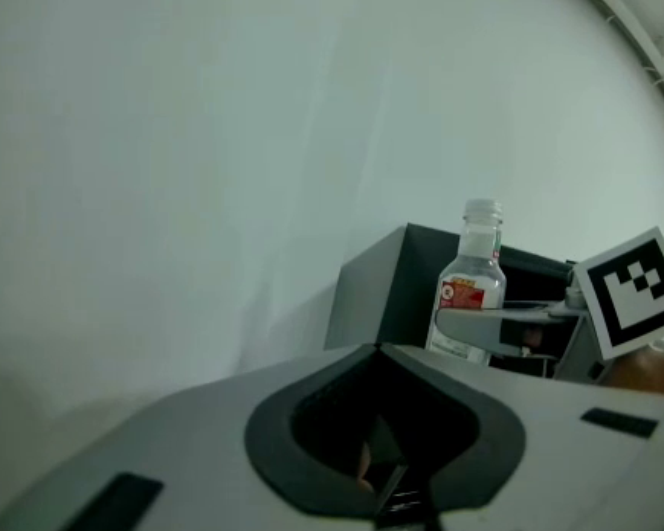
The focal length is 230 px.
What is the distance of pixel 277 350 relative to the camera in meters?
0.657

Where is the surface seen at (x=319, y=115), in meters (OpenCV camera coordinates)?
(-0.041, -0.367, 0.500)

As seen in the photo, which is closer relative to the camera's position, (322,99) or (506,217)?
(322,99)

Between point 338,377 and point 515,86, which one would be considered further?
point 515,86

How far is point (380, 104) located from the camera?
513 millimetres

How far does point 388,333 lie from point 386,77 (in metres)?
0.743

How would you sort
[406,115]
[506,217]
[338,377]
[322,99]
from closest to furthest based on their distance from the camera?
1. [338,377]
2. [322,99]
3. [406,115]
4. [506,217]

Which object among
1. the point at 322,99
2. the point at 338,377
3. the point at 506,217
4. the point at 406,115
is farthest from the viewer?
the point at 506,217

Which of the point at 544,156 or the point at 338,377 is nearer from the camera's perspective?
the point at 338,377

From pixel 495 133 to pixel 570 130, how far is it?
1.475ft

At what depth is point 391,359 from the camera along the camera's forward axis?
98 millimetres

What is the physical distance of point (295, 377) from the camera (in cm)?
8.5

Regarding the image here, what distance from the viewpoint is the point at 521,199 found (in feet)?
2.042

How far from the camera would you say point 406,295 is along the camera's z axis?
1.951 ft

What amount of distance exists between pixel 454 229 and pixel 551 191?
1.582ft

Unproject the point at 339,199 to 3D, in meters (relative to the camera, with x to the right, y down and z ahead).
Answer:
(0.017, -0.164, 0.556)

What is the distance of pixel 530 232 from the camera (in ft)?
2.150

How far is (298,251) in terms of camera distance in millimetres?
584

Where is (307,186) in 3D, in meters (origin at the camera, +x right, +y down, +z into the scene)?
(-0.063, -0.190, 0.545)

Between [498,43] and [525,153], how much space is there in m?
0.440

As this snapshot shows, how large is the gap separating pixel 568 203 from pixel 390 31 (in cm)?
94.5

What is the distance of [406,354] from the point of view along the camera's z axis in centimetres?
9.8

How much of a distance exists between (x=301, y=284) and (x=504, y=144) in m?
0.793
